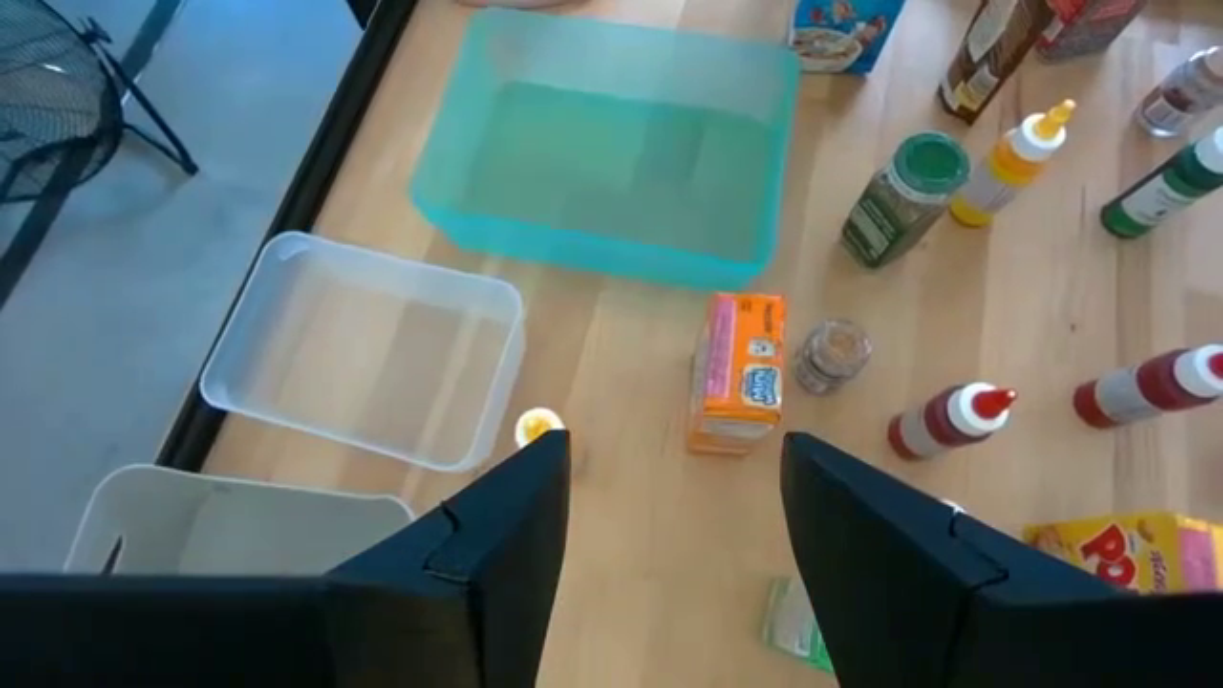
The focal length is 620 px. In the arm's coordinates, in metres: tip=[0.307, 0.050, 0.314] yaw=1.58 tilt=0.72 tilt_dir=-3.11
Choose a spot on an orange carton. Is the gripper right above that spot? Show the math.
Orange carton: at (736, 362)
Going straight down, the gripper lands at: (643, 555)
Gap right in the picture ~ 0.047 m
Gap up in the picture ~ 0.089 m
Picture right, in the arm's axes = (cos(yaw), sin(yaw)) = (cos(1.58), sin(1.58)) = (-0.009, 1.000)
Picture up, in the arm's axes = (-sin(yaw), cos(yaw)) = (-1.000, -0.009)
Move = gap right * picture right + gap up * picture up = 0.047 * (-0.009, 1.000) + 0.089 * (-1.000, -0.009) = (-0.089, 0.046) m
Target = tip + move = (0.307, 0.050) + (-0.089, 0.046) = (0.218, 0.096) m
Distance to move = sqrt((-0.089)**2 + 0.046**2) = 0.100 m
Lined up (within 0.02 m)? 0.100 >= 0.02, so no
